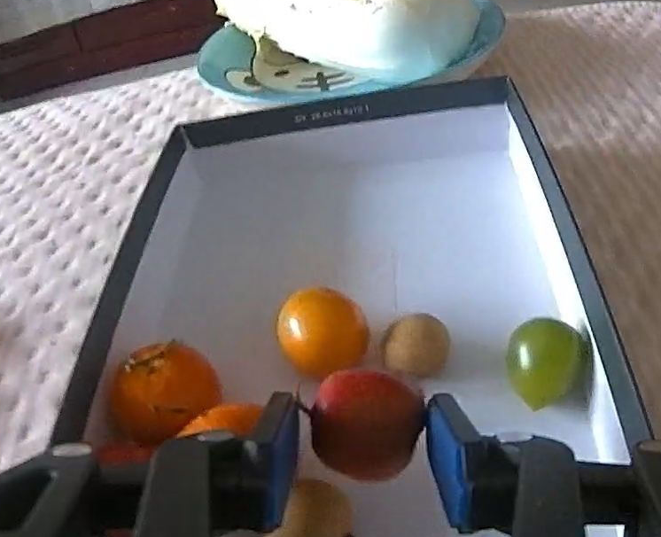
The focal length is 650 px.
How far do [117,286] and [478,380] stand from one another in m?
0.141

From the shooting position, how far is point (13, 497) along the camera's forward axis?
0.075 m

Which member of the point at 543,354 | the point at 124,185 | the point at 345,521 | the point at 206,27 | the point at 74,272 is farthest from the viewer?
the point at 206,27

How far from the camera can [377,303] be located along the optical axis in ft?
0.865

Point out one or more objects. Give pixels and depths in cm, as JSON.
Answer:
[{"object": "mandarin", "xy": [165, 394], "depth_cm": 20.9}, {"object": "cabbage", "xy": [348, 4], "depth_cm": 36.1}, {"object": "red fruit", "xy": [365, 422], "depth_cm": 12.4}, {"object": "orange fruit", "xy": [323, 329], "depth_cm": 22.3}, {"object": "white box", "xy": [348, 180], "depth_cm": 32.8}, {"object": "blue plate", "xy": [476, 52], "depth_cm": 36.9}]

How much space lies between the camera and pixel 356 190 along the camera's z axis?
322 millimetres

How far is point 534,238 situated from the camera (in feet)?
0.908

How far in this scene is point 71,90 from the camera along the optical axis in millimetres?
1736

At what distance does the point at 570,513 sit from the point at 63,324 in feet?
0.898

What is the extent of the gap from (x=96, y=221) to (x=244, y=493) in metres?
0.296

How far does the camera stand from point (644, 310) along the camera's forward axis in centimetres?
23.7

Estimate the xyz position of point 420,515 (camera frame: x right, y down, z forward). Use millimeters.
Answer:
(27, 76, 192)

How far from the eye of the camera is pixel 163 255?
0.291 meters

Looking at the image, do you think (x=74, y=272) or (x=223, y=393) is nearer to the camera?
(x=223, y=393)

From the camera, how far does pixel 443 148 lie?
1.072 ft

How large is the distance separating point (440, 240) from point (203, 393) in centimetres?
12.8

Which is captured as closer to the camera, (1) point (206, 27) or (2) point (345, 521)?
(2) point (345, 521)

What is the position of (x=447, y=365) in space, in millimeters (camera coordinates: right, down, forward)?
(42, 35, 235)
